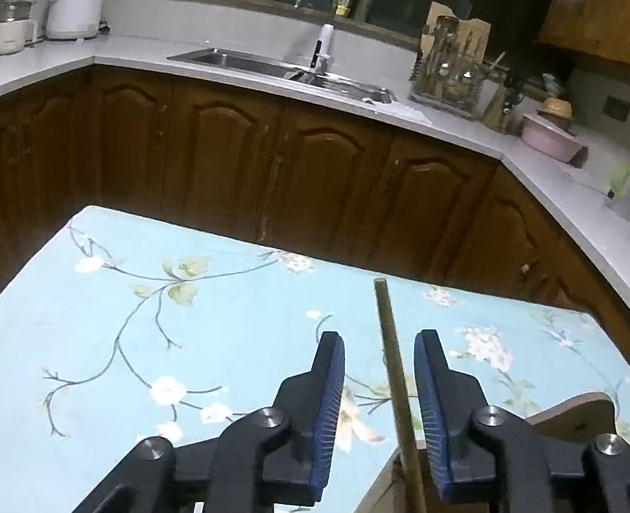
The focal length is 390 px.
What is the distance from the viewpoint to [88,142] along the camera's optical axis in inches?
45.01

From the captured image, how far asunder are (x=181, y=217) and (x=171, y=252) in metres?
0.931

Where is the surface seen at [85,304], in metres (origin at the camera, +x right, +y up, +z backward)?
(-0.187, -0.041, -0.288)

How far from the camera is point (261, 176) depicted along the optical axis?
116.3 centimetres

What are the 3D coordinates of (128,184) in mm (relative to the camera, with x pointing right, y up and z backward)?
(-616, 222, -1209)

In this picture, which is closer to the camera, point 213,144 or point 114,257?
point 114,257

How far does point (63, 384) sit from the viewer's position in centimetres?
22.3

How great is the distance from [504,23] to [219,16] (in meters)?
1.246

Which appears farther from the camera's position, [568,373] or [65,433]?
[568,373]

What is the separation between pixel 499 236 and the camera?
111.1cm

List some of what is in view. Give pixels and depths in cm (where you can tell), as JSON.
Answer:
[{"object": "olive-brown chopstick", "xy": [396, 399]}, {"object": "cutlery rack", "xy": [452, 74], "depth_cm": 143.0}, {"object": "pink basin", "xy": [551, 138], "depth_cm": 137.8}, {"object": "sink", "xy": [271, 68]}, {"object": "grey L-shaped counter", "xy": [564, 170]}, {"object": "pale blue flowered cloth", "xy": [118, 348], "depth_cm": 26.8}]

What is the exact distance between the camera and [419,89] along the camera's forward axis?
1.469 meters

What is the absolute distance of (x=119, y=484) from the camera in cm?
5.8

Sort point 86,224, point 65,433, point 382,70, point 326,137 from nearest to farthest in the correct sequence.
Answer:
point 65,433, point 86,224, point 326,137, point 382,70

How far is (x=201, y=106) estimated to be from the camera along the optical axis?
106.8 centimetres

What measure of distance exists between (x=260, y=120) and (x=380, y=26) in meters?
0.778

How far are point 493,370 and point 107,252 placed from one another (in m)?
0.375

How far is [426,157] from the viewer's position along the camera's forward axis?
1.093 metres
